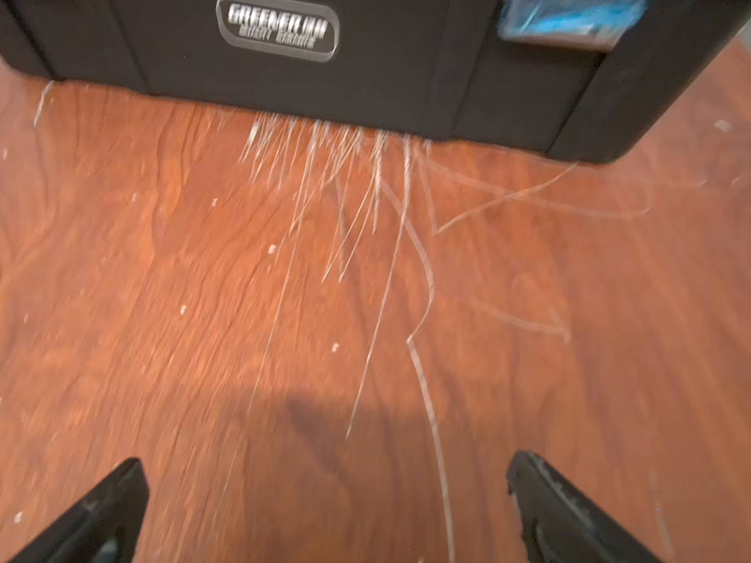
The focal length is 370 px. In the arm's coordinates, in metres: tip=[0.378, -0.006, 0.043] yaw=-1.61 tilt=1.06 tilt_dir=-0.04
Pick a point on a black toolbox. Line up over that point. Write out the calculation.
Black toolbox: at (280, 31)
Going straight down, the gripper lands at: (338, 495)
Error right in the image ≈ -0.030 m
Error up in the image ≈ 0.178 m
Image right, in the arm's axes = (cos(yaw), sin(yaw)) = (cos(-1.61), sin(-1.61)) = (-0.039, -0.999)
Image up, in the arm's axes = (-sin(yaw), cos(yaw)) = (0.999, -0.039)
Move = error right × image right + error up × image up = -0.030 × (-0.039, -0.999) + 0.178 × (0.999, -0.039) = (0.179, 0.023) m
New position = tip + move = (0.378, -0.006) + (0.179, 0.023) = (0.557, 0.017) m
Length of the move = √(0.179² + 0.023²) = 0.180 m
Lined up already (within 0.02 m)? 0.180 ≥ 0.02, so no
